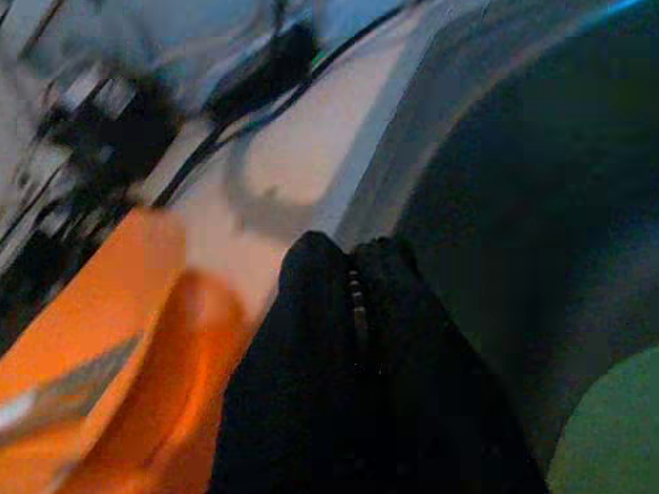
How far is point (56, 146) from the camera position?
2.031 ft

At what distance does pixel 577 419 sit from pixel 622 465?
0.101 feet

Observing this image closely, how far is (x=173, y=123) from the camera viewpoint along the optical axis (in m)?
0.64

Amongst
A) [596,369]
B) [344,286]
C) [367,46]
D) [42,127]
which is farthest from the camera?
[42,127]

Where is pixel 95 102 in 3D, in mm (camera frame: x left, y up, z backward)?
(270, 167, -590)

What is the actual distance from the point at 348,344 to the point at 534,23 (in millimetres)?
267

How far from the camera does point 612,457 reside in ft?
0.91

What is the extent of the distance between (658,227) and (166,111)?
1.742 feet

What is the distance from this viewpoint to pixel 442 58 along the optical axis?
1.042 feet

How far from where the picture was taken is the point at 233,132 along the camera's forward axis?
48.9cm

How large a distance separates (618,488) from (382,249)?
24.7cm

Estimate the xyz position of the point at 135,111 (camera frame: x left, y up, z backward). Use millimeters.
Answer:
(233, 162, -614)

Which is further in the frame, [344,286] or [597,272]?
[597,272]

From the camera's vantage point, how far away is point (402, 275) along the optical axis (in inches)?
3.26

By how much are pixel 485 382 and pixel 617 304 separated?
0.968ft

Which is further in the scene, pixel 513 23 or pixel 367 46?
pixel 367 46

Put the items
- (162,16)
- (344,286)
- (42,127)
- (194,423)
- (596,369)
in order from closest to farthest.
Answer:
(344,286)
(194,423)
(596,369)
(162,16)
(42,127)

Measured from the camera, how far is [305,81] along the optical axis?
17.27 inches

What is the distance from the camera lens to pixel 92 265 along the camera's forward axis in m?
0.33

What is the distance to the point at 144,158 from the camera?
0.62m

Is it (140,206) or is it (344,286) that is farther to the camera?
(140,206)

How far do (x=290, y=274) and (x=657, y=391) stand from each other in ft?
0.89

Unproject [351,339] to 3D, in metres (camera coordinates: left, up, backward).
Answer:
(-0.003, -0.012, -0.072)
